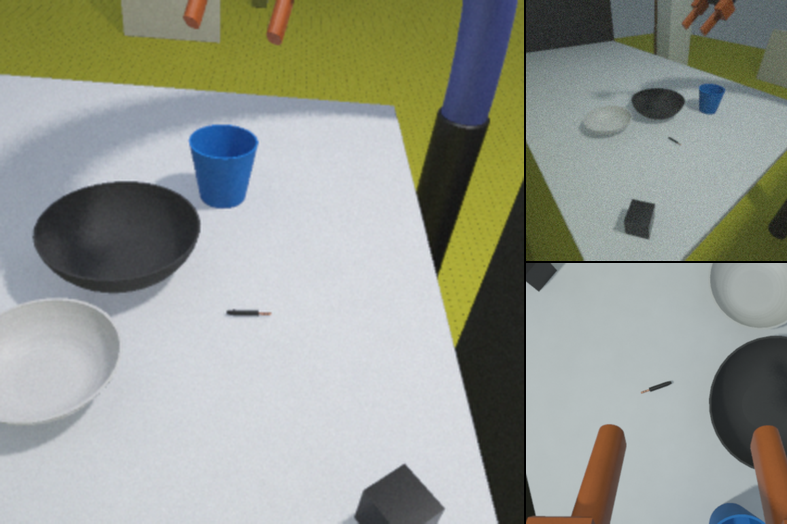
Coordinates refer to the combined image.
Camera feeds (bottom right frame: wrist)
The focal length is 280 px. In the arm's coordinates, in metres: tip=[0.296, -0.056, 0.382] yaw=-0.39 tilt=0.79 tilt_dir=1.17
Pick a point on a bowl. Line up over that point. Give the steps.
Bowl: at (778, 399)
Where the gripper would land if lowered straight down: (686, 420)
Offset right in the image ≈ 0.142 m
Offset up in the image ≈ 0.034 m
Image right, in the arm's axes = (cos(yaw), sin(yaw)) = (cos(-0.39), sin(-0.39)) = (0.925, -0.380)
Image up, in the arm's axes = (-sin(yaw), cos(yaw)) = (0.380, 0.925)
Move = offset right × image right + offset up × image up = 0.142 × (0.925, -0.380) + 0.034 × (0.380, 0.925) = (0.144, -0.023) m
New position = tip + move = (0.296, -0.056) + (0.144, -0.023) = (0.440, -0.079) m
Distance to move = √(0.144² + (-0.023)²) = 0.146 m
Lined up before the move (within 0.02 m)? 0.146 ≥ 0.02, so no
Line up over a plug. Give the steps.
Plug: at (657, 386)
Where the gripper would land if lowered straight down: (686, 420)
Offset right in the image ≈ -0.045 m
Offset up in the image ≈ 0.051 m
Image right, in the arm's axes = (cos(yaw), sin(yaw)) = (cos(-0.39), sin(-0.39)) = (0.925, -0.380)
Image up, in the arm's axes = (-sin(yaw), cos(yaw)) = (0.380, 0.925)
Move = offset right × image right + offset up × image up = -0.045 × (0.925, -0.380) + 0.051 × (0.380, 0.925) = (-0.022, 0.064) m
New position = tip + move = (0.296, -0.056) + (-0.022, 0.064) = (0.274, 0.008) m
Distance to move = √((-0.022)² + 0.064²) = 0.068 m
Lined up before the move (within 0.02 m)? 0.068 ≥ 0.02, so no
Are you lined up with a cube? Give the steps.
Cube: at (535, 273)
Where the gripper would land if lowered straight down: (686, 420)
Offset right in the image ≈ -0.224 m
Offset up in the image ≈ 0.213 m
Image right, in the arm's axes = (cos(yaw), sin(yaw)) = (cos(-0.39), sin(-0.39)) = (0.925, -0.380)
Image up, in the arm's axes = (-sin(yaw), cos(yaw)) = (0.380, 0.925)
Move = offset right × image right + offset up × image up = -0.224 × (0.925, -0.380) + 0.213 × (0.380, 0.925) = (-0.126, 0.282) m
New position = tip + move = (0.296, -0.056) + (-0.126, 0.282) = (0.170, 0.226) m
Distance to move = √((-0.126)² + 0.282²) = 0.309 m
Lined up (within 0.02 m)? 0.309 ≥ 0.02, so no
